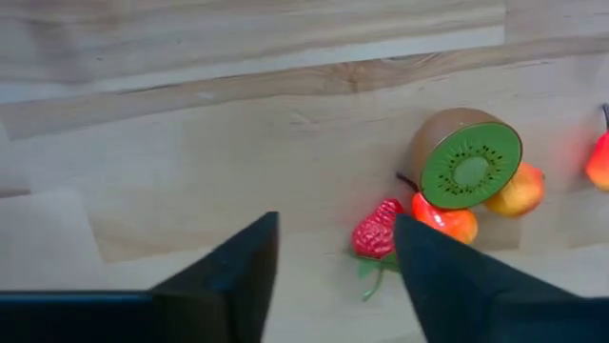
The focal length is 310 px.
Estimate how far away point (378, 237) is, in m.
0.154
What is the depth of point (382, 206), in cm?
16.7
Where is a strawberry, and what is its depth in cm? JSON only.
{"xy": [378, 232], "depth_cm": 15.5}
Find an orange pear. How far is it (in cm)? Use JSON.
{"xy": [446, 219], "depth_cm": 15.7}
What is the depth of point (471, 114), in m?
0.142
